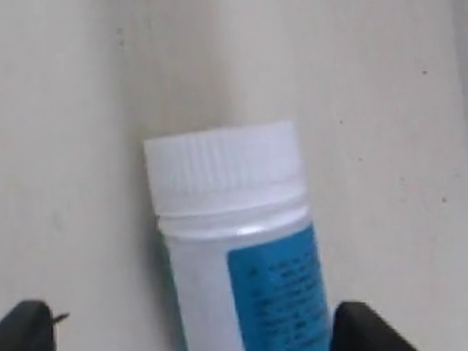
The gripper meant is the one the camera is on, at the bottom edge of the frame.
- What's the approach distance from the fingertips to the white bottle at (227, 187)? Report lengths in centimetres.
- 4.0 cm
- Lining up with the white bottle — what's the left/right and up/down move for the gripper? Report lengths in centimetres.
- right 0.7 cm / up 1.4 cm
